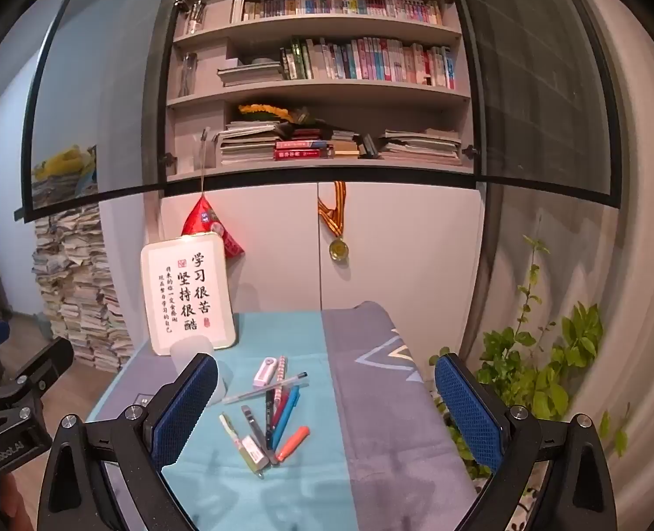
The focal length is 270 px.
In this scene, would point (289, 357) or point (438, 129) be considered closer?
point (289, 357)

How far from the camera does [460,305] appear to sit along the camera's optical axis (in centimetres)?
86.4

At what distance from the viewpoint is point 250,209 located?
0.75 m

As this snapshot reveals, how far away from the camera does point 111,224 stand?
0.69 m

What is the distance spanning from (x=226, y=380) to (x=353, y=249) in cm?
52.1

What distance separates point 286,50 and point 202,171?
0.53 m

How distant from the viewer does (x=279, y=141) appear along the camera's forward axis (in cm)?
74.9

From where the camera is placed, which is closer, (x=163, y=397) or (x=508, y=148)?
(x=163, y=397)

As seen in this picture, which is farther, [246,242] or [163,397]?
[246,242]

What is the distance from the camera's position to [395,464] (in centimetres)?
25.8

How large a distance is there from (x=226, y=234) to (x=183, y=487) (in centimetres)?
63.7

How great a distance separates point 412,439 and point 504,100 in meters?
0.94

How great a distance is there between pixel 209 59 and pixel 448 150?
2.938 feet

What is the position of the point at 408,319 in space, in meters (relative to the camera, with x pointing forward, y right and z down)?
(0.875, 0.277, 0.184)

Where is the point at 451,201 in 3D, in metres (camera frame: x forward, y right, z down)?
(0.749, 0.381, -0.201)

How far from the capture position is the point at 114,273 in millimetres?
742

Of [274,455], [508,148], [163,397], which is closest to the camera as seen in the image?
[163,397]

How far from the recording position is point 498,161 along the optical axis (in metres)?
0.70

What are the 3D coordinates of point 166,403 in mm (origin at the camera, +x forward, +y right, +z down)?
(67, -52, 44)

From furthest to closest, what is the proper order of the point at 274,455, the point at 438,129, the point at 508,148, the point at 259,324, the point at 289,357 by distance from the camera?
the point at 438,129 > the point at 508,148 > the point at 259,324 > the point at 289,357 > the point at 274,455

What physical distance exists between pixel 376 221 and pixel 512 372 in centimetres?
55.0

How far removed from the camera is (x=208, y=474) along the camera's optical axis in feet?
0.77

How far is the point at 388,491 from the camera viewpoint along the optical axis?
221 millimetres
